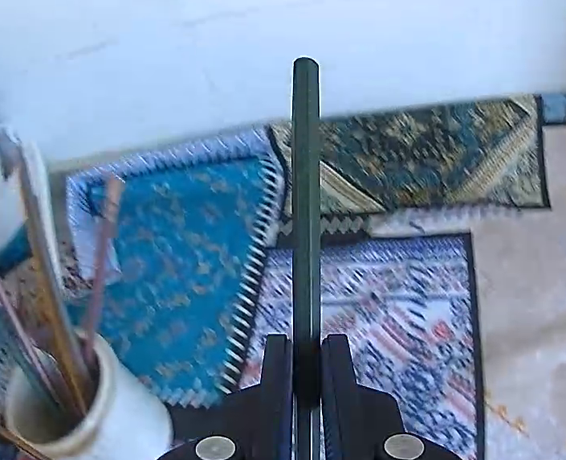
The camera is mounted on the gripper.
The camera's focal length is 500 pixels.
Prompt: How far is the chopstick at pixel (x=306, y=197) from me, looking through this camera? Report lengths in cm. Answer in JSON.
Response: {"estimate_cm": 12.8}

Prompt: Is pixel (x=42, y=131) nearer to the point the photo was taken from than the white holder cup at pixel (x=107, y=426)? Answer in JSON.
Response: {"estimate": false}

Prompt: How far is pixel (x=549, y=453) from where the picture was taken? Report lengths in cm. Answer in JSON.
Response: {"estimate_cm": 26.2}

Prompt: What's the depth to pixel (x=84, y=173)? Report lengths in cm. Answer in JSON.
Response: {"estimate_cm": 51.4}

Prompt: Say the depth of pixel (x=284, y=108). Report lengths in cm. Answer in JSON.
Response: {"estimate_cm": 44.9}

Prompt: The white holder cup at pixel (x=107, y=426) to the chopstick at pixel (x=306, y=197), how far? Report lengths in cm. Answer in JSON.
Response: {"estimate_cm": 21.8}

